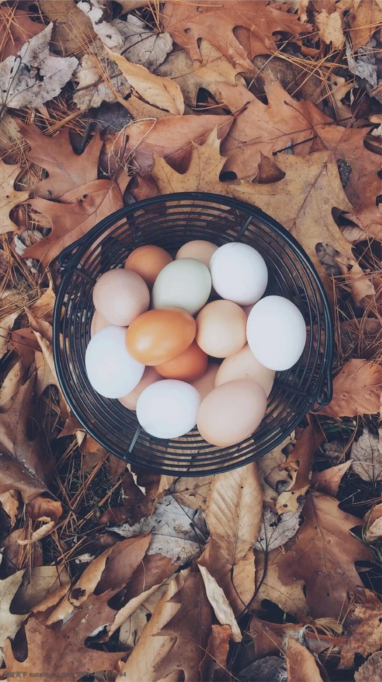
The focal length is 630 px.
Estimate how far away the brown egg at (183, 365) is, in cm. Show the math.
Opposite edges: (163, 378), (203, 352)
Physical size ≈ 3.9 cm
Size in pixels = √((203 − 163)² + (378 − 352)²) = 48 px
Distance = focal length × physical size ÷ size in pixels = 630 × 3.9 ÷ 48 = 51.2 cm
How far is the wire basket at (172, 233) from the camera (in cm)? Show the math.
Opposite edges: (190, 191), (190, 475)
Physical size ≈ 24.8 cm
Size in pixels = 475 − 191 = 284 px
Distance = focal length × physical size ÷ size in pixels = 630 × 24.8 ÷ 284 = 55.0 cm
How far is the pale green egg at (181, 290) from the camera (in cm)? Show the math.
Opposite edges: (152, 287), (211, 287)
Physical size ≈ 4.6 cm
Size in pixels = 211 − 152 = 59 px
Distance = focal length × physical size ÷ size in pixels = 630 × 4.6 ÷ 59 = 49.1 cm
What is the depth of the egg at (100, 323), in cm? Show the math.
Opposite edges: (94, 311), (94, 334)
Physical size ≈ 2.0 cm
Size in pixels = 334 − 311 = 23 px
Distance = focal length × physical size ÷ size in pixels = 630 × 2.0 ÷ 23 = 54.8 cm
